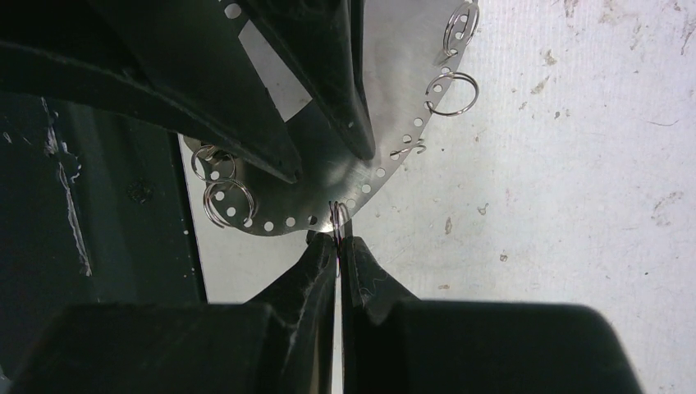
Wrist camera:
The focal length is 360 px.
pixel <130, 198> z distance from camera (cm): 20.8
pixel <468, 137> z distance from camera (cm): 21.2
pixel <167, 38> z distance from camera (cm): 8.7
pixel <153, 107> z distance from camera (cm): 8.6
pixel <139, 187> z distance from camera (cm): 20.7
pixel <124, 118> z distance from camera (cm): 19.7
